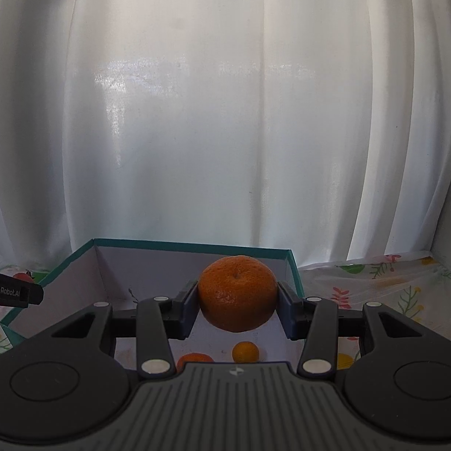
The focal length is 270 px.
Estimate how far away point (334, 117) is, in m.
0.375
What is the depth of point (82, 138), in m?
0.340
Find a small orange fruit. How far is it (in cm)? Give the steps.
Position in the image: (245, 352)
Edges: (231, 352), (259, 352)
Apparent size = 259 - 231 = 28 px
Real size: about 3.1 cm
Distance = focal length * real size / apparent size = 270 * 3.1 / 28 = 29.9 cm
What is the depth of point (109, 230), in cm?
41.4
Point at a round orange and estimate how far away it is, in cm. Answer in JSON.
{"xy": [237, 288], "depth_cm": 11.7}
